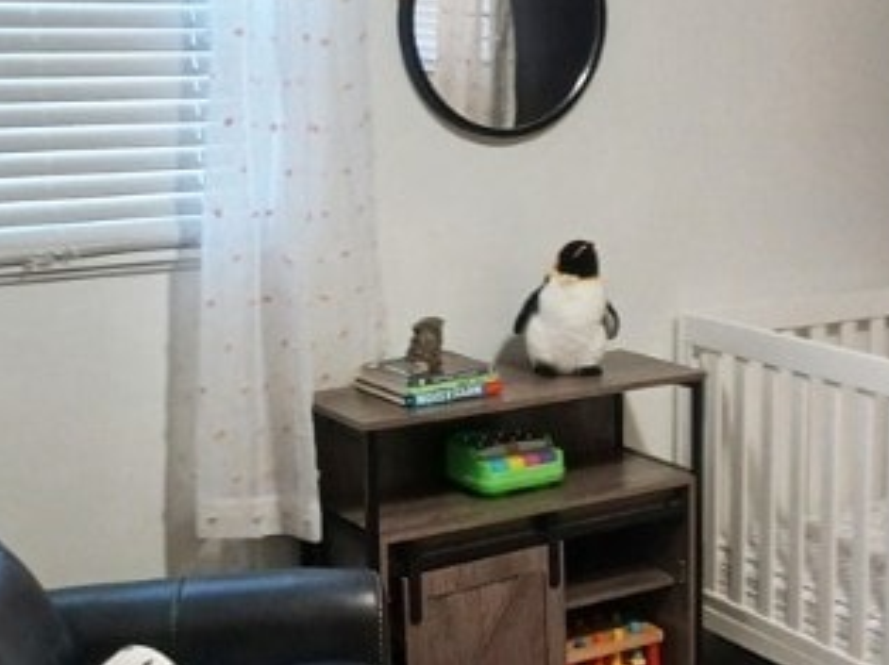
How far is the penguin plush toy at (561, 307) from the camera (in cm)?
315.2
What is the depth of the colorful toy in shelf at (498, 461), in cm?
306.6
